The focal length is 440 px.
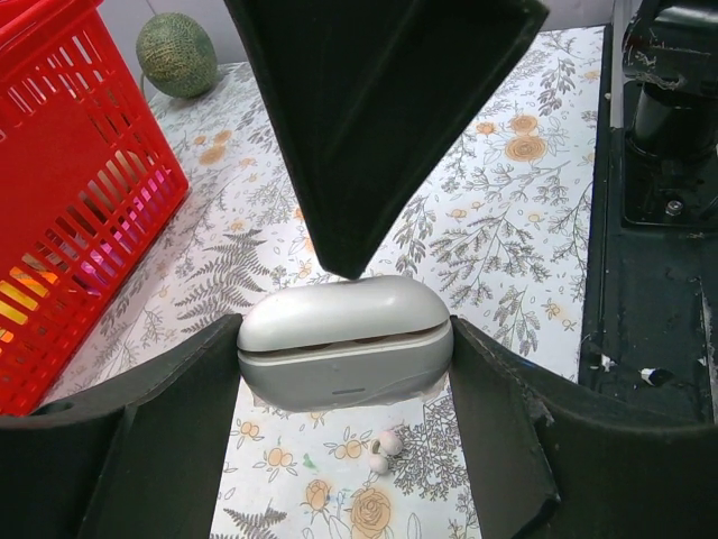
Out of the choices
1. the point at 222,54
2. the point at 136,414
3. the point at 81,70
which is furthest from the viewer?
the point at 222,54

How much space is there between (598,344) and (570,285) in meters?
0.051

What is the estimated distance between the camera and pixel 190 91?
0.697 metres

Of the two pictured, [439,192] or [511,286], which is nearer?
[511,286]

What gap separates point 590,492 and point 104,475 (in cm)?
7.1

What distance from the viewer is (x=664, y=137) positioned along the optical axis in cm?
36.5

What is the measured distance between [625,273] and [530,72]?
30.2 centimetres

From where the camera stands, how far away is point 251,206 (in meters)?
0.515

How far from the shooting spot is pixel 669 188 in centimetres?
36.5

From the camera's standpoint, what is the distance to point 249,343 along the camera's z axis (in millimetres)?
129

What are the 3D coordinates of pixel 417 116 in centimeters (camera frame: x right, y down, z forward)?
(1.6, -3.7, 10.4)

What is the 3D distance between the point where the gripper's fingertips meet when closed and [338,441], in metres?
0.202

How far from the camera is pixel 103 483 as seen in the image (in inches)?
2.53

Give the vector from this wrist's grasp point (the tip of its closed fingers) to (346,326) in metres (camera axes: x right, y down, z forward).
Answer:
(0.000, -0.003, -0.024)

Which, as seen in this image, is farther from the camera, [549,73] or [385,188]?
[549,73]

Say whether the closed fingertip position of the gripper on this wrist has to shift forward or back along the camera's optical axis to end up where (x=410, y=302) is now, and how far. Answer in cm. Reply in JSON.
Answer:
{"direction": "back", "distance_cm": 2.2}

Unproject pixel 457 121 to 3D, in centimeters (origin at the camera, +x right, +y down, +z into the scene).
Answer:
(2.5, -3.6, 10.3)

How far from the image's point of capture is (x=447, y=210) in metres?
0.427

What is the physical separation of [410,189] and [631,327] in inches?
11.06

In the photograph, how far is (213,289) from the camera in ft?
1.480

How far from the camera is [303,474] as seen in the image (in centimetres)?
31.5

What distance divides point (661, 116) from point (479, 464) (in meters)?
0.371

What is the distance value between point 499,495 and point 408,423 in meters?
0.225

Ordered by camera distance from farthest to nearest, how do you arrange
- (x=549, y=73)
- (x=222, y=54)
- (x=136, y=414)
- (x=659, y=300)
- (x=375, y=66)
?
(x=222, y=54), (x=549, y=73), (x=659, y=300), (x=375, y=66), (x=136, y=414)

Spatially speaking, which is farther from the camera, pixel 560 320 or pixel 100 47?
pixel 100 47

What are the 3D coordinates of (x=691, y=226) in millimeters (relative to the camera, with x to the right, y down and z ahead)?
(269, -37, 342)

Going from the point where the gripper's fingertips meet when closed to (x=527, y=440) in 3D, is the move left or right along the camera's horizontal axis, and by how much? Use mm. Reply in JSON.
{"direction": "right", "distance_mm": 35}
